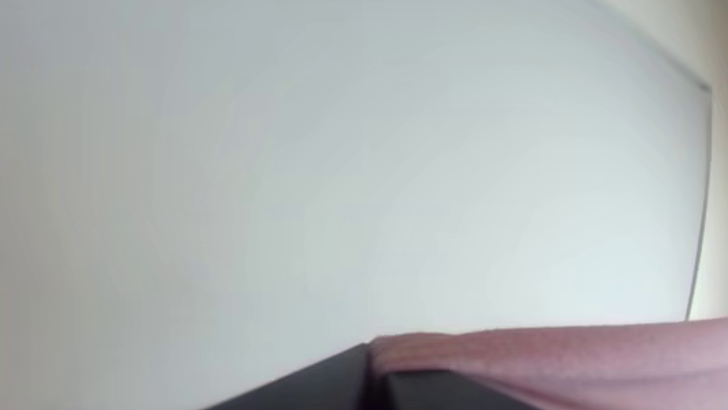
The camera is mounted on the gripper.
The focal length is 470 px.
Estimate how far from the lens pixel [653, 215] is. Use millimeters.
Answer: 943 millimeters.
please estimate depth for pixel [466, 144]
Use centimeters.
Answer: 77.6 centimeters.
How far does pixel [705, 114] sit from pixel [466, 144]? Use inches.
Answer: 33.3 inches.
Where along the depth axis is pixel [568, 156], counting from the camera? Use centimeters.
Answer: 85.4 centimeters.
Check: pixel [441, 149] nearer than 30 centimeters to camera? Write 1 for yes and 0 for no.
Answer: 0
